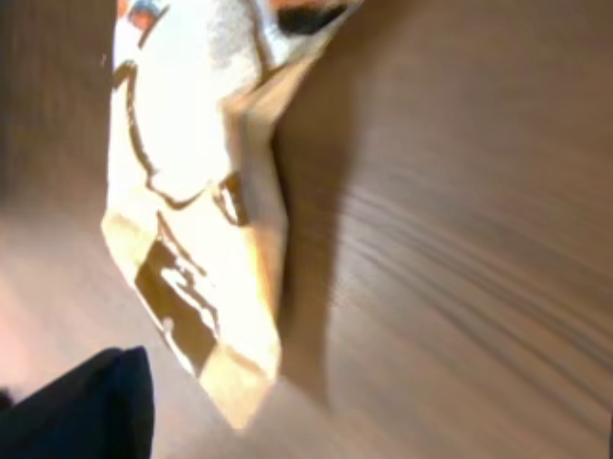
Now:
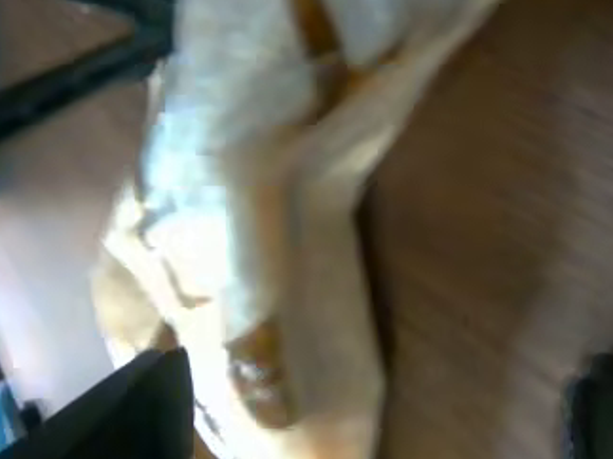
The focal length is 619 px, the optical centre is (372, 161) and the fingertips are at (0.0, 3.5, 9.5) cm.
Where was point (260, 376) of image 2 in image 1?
[232, 198]
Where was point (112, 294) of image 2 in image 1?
[118, 232]
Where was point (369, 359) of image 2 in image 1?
[278, 205]
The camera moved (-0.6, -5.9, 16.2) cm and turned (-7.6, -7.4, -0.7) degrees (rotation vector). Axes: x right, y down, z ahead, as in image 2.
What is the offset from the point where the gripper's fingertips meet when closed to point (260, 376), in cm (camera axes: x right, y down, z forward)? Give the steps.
In image 1: (232, 198)
Lens distortion: small
With the camera's turn undone = (232, 198) rotated by (7.6, 7.4, 0.7) degrees = (314, 115)
Shift in y = 115 − 376 = -261 px
Pixels from centre = 115 − 161 = -46 px
Depth = (focal length × move down − pixels from centre × move ahead) ÷ shift = (619 × (-5.9) − (-46) × 16.2) ÷ (-261) = (-3652.1 − (-745.2)) ÷ (-261) = -2906.9 ÷ (-261) = 11.1 cm
Right of the camera = (x − centre x) × depth ÷ focal length = (260 − 372) × 11.1 ÷ 619 = -2.0 cm
Down from the camera = (y − centre y) × depth ÷ focal length = (376 − 161) × 11.1 ÷ 619 = 3.9 cm
From the fingertips = (right, down, depth) − fingertips = (-2.0, 3.9, 11.1) − (0.0, 3.5, 9.5) = (-2.0, 0.4, 1.6) cm
If I closed now, would that point be between the fingertips? maybe
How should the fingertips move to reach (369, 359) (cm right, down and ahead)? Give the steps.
In image 1: (278, 205)
Lens distortion: small
With the camera's turn undone = (278, 205) rotated by (7.6, 7.4, 0.7) degrees = (359, 122)
Shift in y = 122 − 359 = -237 px
Pixels from centre = 122 − 161 = -39 px
Depth = (focal length × move down − pixels from centre × move ahead) ÷ shift = (619 × (-5.9) − (-39) × 16.2) ÷ (-237) = (-3652.1 − (-631.8)) ÷ (-237) = -3020.3 ÷ (-237) = 12.7 cm
Right of the camera = (x − centre x) × depth ÷ focal length = (369 − 372) × 12.7 ÷ 619 = -0.1 cm
Down from the camera = (y − centre y) × depth ÷ focal length = (359 − 161) × 12.7 ÷ 619 = 4.1 cm
From the fingertips = (right, down, depth) − fingertips = (-0.1, 4.1, 12.7) − (0.0, 3.5, 9.5) = (-0.1, 0.6, 3.2) cm
If I closed now, would that point be between the fingertips? no
